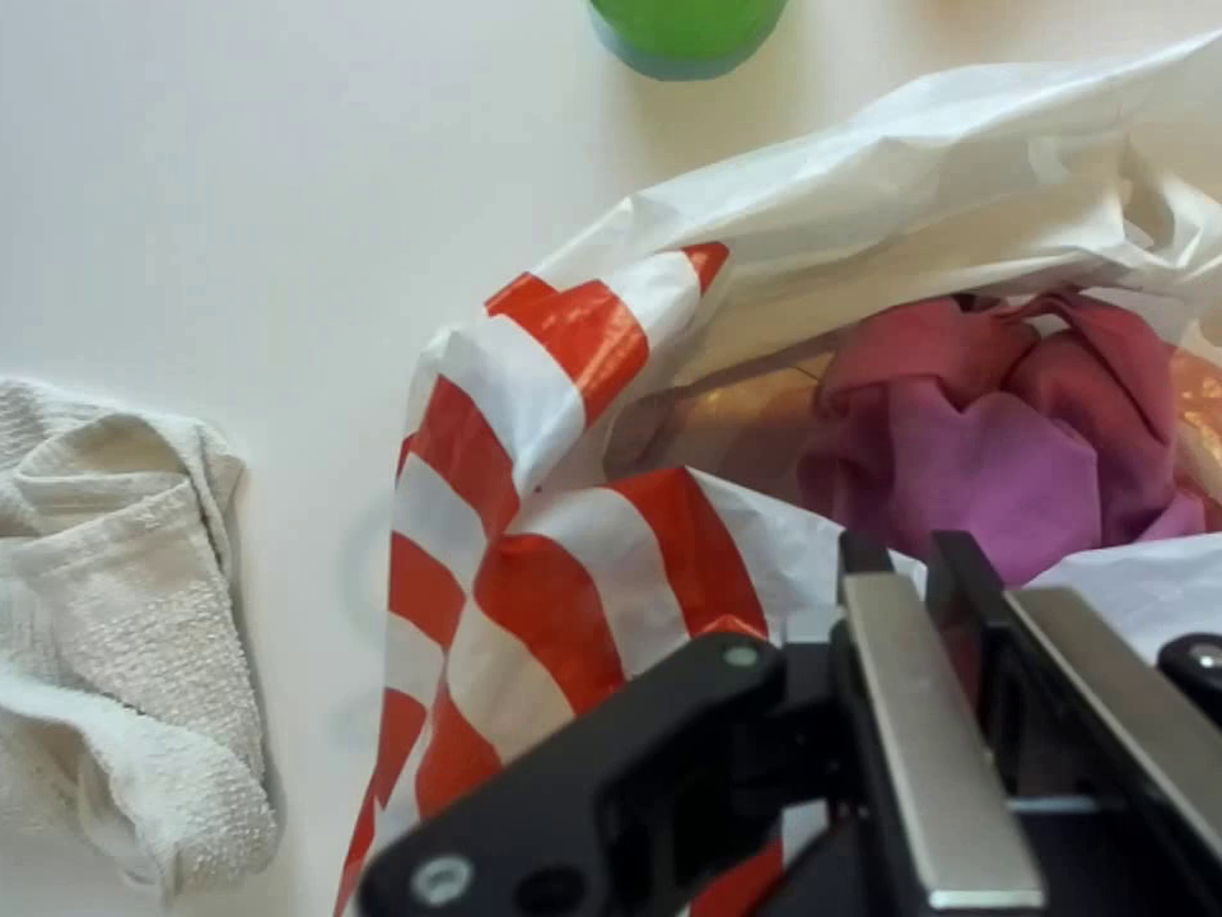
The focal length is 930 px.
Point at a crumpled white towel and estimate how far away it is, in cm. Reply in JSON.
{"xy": [85, 636], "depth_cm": 36.8}
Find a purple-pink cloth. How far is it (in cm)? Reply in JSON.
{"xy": [992, 460], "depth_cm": 27.4}
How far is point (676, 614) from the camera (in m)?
0.230
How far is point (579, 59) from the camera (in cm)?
36.8
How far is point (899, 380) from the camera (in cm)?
27.9
